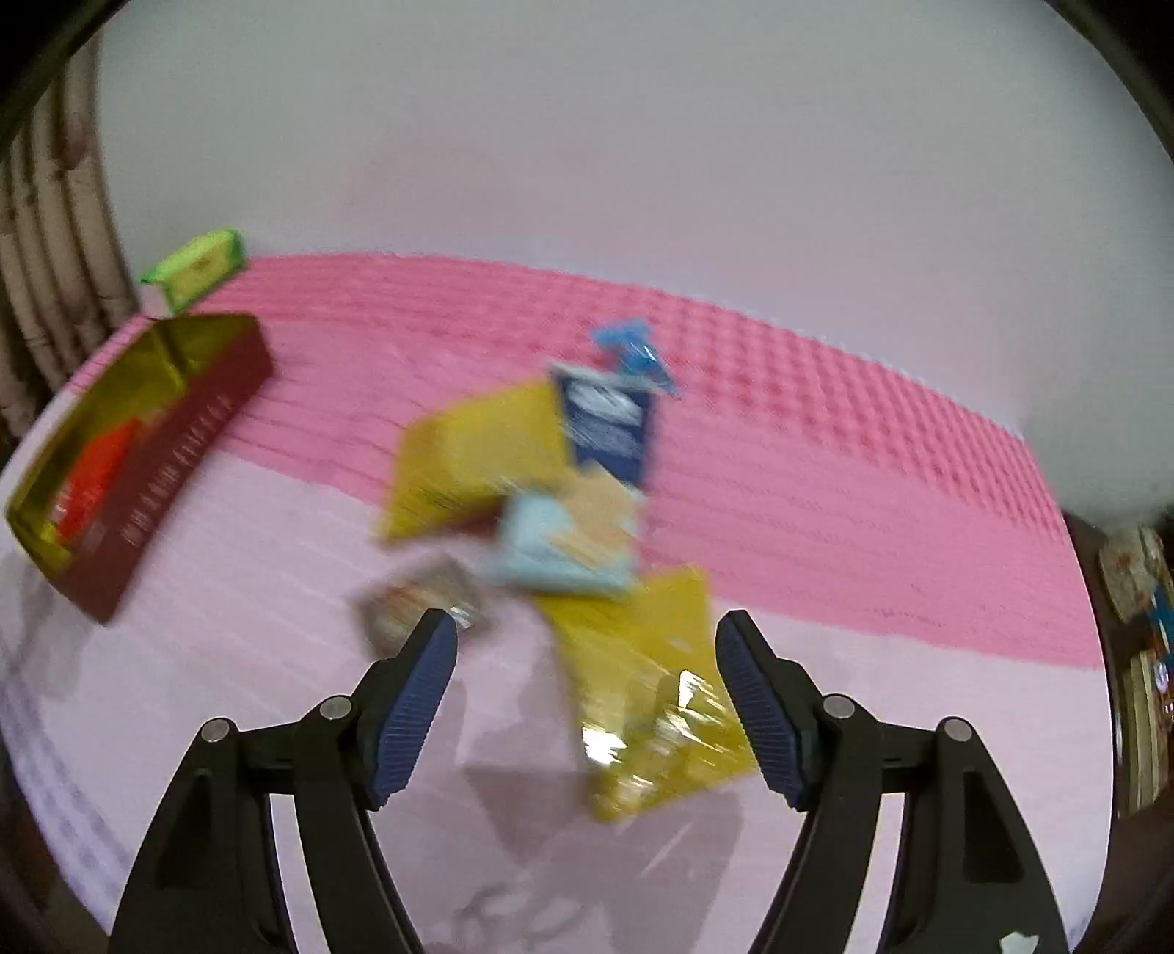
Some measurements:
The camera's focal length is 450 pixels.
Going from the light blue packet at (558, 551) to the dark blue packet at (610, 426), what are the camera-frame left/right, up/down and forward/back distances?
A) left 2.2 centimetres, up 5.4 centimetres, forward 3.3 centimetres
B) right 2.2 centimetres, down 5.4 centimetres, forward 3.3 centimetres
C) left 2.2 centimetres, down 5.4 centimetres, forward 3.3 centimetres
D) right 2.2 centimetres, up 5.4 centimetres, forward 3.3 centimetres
D)

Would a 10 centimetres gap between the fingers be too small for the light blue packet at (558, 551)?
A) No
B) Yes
A)

